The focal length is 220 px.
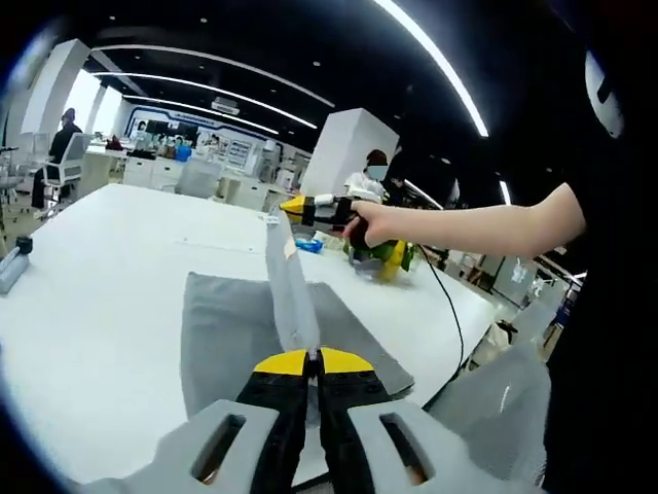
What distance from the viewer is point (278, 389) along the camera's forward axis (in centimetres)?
6.9

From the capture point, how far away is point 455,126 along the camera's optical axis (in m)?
2.514

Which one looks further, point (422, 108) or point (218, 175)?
point (422, 108)

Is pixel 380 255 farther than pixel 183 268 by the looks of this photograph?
Yes

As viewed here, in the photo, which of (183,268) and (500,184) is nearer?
(183,268)

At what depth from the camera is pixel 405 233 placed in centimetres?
30.8

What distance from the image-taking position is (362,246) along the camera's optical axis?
1.207 ft

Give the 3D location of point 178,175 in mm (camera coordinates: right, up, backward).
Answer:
(-1714, 895, -2103)

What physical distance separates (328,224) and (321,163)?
149.26 inches

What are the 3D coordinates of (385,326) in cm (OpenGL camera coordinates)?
(16.0, -19.0, -50.0)

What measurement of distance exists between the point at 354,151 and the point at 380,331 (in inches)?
137.56

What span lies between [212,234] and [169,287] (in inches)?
13.49

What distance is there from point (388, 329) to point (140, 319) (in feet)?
1.691

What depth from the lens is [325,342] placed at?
0.366 metres

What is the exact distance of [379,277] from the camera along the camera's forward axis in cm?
83.4

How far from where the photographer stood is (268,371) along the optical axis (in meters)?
0.082

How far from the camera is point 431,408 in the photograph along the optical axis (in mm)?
273

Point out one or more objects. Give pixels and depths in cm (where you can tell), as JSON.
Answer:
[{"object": "table", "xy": [93, 298]}, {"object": "gray towel", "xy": [221, 329], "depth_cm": 29.5}]
